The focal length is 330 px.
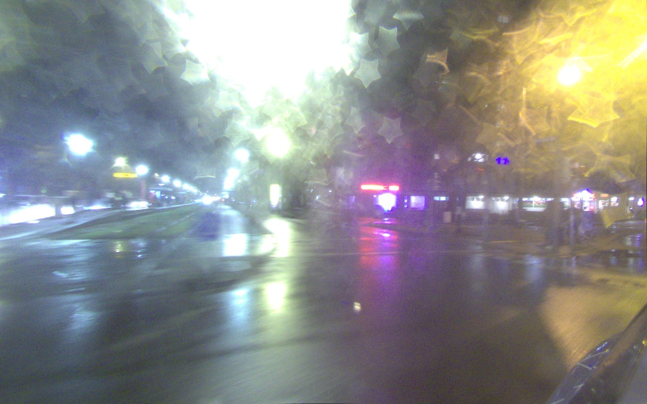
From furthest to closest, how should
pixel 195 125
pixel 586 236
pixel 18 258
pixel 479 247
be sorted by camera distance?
pixel 586 236 > pixel 479 247 > pixel 18 258 > pixel 195 125

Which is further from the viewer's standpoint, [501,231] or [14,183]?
[14,183]

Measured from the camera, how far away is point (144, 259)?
8.13 metres

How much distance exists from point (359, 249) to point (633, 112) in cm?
4366

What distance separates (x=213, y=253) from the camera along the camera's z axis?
356 inches

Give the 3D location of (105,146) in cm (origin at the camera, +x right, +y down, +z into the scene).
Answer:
(-3528, -824, 5515)

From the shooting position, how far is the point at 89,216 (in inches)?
768

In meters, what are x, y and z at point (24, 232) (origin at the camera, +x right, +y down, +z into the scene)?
(-11.95, 1.32, 13.54)

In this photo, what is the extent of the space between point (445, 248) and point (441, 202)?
134 feet

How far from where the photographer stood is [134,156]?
2715 inches

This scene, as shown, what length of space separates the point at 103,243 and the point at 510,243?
48.8 feet

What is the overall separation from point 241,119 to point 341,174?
168 feet

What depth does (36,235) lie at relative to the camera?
42.5ft

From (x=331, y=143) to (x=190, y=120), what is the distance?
49.2m

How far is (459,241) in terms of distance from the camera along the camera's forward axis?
45.2 feet

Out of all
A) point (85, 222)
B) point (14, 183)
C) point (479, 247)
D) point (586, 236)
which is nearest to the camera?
point (479, 247)

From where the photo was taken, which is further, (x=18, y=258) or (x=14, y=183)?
(x=14, y=183)

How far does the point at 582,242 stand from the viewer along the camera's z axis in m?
14.0

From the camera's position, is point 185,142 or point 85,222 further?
point 85,222

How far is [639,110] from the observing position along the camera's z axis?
145 ft

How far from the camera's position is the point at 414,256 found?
9538 millimetres

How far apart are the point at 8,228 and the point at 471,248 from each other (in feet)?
63.7

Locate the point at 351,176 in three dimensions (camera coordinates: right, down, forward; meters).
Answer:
(5.26, -3.31, 53.51)
